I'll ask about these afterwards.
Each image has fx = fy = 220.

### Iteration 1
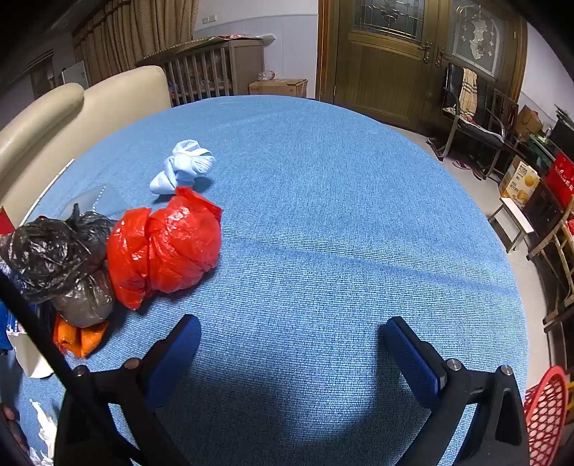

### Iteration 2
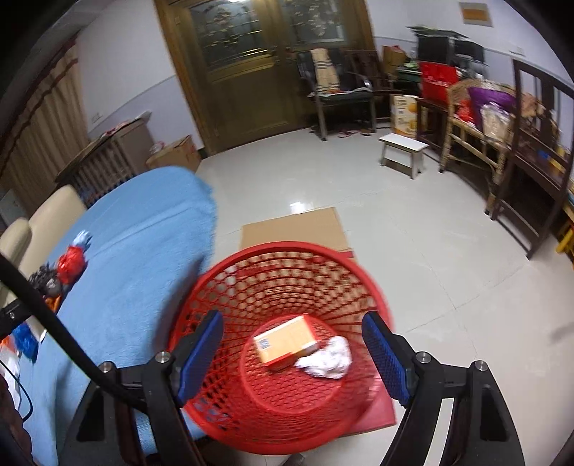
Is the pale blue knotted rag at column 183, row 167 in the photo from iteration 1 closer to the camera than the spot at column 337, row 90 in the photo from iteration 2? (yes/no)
yes

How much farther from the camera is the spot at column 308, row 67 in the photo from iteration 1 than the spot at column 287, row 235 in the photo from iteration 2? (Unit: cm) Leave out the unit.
114


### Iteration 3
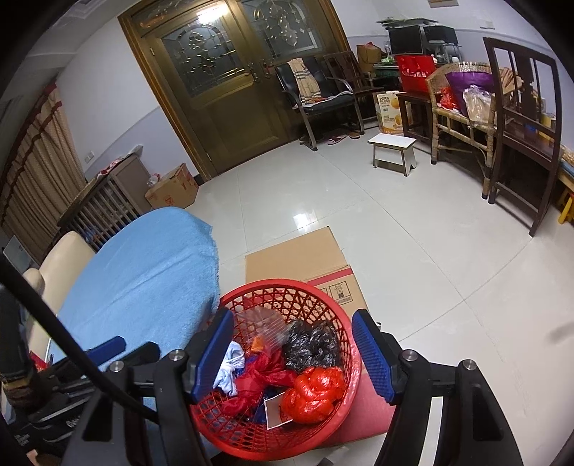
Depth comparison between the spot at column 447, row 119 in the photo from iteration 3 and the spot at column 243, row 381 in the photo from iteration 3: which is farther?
spot at column 447, row 119 in the photo from iteration 3

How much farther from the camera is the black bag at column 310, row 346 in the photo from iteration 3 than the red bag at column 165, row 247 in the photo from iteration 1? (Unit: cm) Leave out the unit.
17

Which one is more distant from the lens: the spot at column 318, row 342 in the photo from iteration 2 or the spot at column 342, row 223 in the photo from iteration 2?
spot at column 342, row 223 in the photo from iteration 2

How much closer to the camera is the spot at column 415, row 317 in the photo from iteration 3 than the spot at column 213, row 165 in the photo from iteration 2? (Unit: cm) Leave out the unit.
140

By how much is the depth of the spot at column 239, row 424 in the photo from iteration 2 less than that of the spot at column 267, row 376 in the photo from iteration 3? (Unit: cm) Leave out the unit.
8

